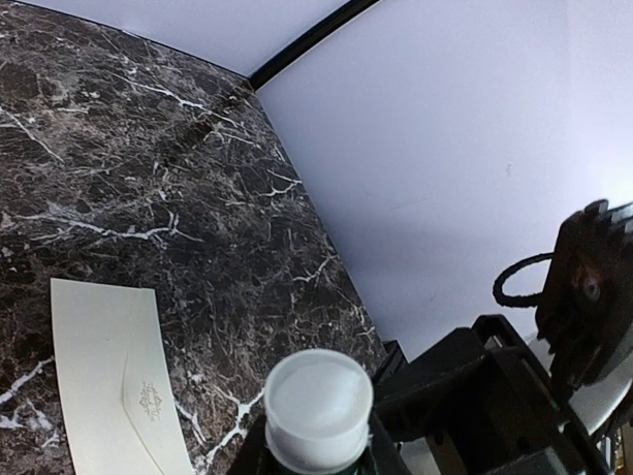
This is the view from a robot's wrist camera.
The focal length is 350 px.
Prompt: between pixel (415, 394) and pixel (70, 10) which is further from camera
Response: pixel (70, 10)

Prompt: Distance of pixel (54, 190) from the lens?
Response: 27.4 cm

Prompt: What depth does the camera see pixel (374, 59) at?
Response: 73.2 cm

Prompt: Which is closest to the camera between pixel (301, 321) and pixel (88, 123)?
Response: pixel (88, 123)

Prompt: How far are pixel (301, 321) and pixel (88, 123) from each other?
Response: 39.7 cm

Prompt: is the camera less than 130 cm away from pixel (539, 113)
Yes or no?
Response: yes

Prompt: So how far is pixel (374, 59) from pixel (539, 113)?
Response: 38.1 cm

